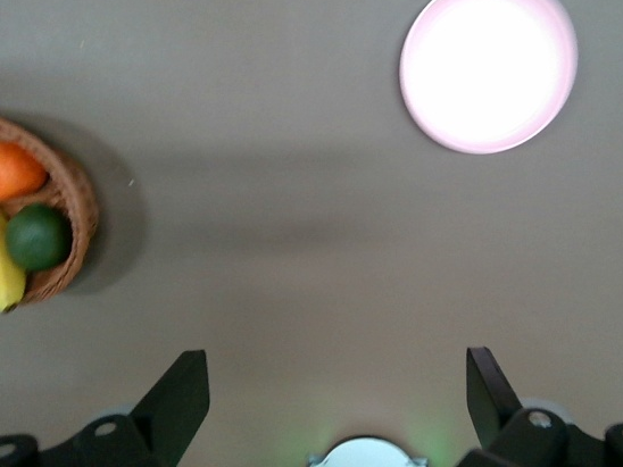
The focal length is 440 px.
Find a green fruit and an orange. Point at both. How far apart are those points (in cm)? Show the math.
Green fruit: pixel (39, 236), depth: about 53.1 cm
Orange: pixel (24, 174), depth: about 51.4 cm
Offset in the image plane: about 7.6 cm
Depth offset = 53.1 - 51.4 = 1.7 cm
Total distance = sqrt(offset in the image plane^2 + depth offset^2) = sqrt(7.6^2 + 1.7^2) = 7.8 cm
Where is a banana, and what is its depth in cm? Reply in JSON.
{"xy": [11, 273], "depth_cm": 53.7}
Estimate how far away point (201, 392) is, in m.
0.145
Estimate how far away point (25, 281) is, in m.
0.557
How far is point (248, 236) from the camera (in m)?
0.594
